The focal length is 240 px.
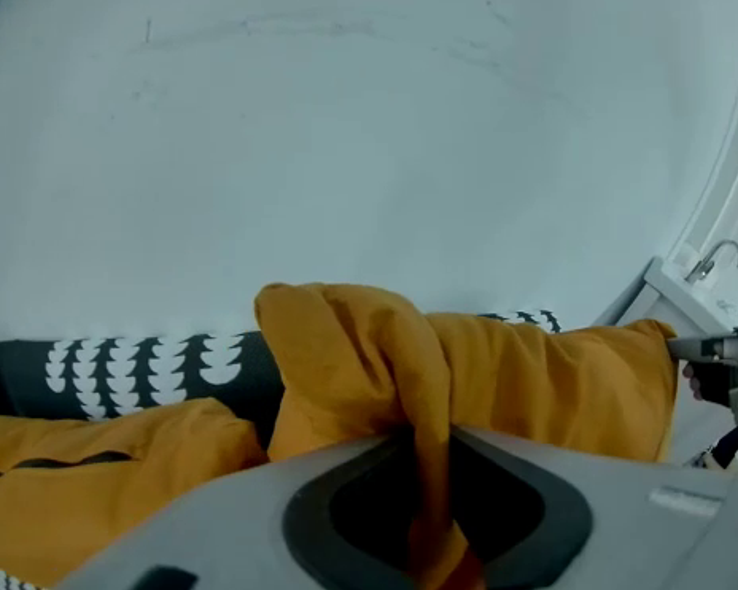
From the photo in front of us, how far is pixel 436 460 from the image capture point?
0.278 ft

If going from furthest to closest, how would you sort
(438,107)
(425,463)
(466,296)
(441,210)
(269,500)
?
1. (466,296)
2. (441,210)
3. (438,107)
4. (425,463)
5. (269,500)

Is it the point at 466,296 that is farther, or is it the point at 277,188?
the point at 466,296

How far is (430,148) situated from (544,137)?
0.451 ft

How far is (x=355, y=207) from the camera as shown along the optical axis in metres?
0.224

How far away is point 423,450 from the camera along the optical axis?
87 millimetres

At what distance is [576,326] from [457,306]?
16.27 inches

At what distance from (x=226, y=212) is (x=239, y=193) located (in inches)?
0.85

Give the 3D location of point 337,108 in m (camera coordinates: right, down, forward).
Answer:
(-0.030, -0.148, 0.172)

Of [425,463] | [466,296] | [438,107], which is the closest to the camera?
[425,463]

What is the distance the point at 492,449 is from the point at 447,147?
0.776ft

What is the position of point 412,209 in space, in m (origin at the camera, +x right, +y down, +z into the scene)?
(0.042, -0.087, 0.233)

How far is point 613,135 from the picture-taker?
18.7cm

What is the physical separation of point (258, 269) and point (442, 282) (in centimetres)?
21.2

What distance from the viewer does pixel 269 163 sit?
189 millimetres

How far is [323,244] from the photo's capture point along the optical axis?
24.1cm

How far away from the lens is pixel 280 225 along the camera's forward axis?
22.2 centimetres

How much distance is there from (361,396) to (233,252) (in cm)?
20.3

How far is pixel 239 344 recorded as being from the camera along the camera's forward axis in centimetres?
25.9

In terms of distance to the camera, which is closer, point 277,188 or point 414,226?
point 277,188

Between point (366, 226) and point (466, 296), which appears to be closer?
point (366, 226)

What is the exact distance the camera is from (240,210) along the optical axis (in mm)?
207

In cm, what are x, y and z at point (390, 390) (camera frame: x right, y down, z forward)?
(0.8, 3.9, 9.4)
